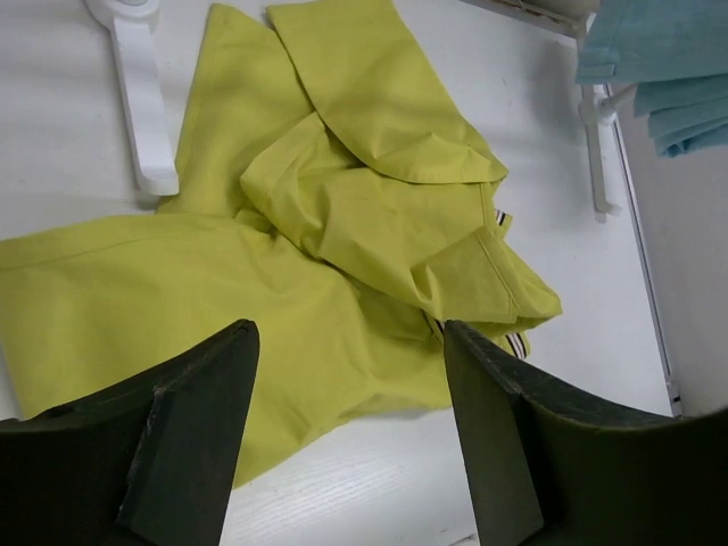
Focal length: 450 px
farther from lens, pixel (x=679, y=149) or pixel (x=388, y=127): pixel (x=679, y=149)
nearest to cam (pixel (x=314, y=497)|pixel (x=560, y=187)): pixel (x=314, y=497)
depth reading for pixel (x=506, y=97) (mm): 658
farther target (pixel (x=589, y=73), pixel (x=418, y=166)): pixel (x=589, y=73)
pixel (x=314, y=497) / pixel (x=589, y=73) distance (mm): 639
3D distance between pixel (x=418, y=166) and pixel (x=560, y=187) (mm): 324
